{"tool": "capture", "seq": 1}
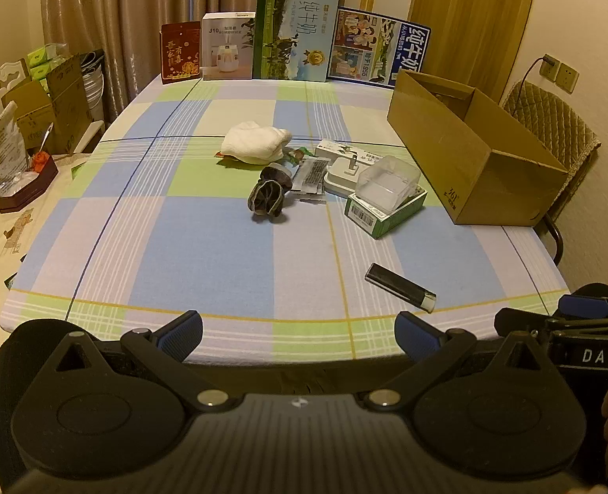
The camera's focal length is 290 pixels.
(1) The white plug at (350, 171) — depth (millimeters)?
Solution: 395
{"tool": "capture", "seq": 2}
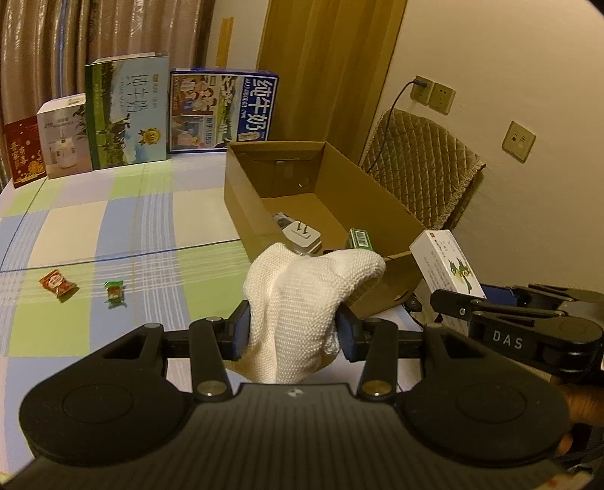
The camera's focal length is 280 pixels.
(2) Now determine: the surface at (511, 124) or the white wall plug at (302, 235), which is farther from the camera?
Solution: surface at (511, 124)
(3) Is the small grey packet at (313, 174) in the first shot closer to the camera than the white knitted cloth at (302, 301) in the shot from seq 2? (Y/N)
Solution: N
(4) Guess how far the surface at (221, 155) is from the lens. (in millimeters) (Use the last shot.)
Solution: 716
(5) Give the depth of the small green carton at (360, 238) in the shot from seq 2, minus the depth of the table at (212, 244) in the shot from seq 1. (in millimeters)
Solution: 128
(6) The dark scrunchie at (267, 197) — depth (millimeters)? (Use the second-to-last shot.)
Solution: 331
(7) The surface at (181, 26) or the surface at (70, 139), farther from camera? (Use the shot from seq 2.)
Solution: surface at (181, 26)
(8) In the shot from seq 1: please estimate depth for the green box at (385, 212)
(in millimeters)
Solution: 341
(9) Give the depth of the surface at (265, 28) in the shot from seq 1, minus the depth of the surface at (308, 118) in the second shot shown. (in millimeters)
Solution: -313
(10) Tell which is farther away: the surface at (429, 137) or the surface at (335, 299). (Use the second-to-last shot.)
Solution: surface at (429, 137)
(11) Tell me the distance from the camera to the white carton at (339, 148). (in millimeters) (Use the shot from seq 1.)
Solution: 448
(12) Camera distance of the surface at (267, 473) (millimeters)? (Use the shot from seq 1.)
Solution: 40
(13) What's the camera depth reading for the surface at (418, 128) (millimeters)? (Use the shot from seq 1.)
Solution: 474
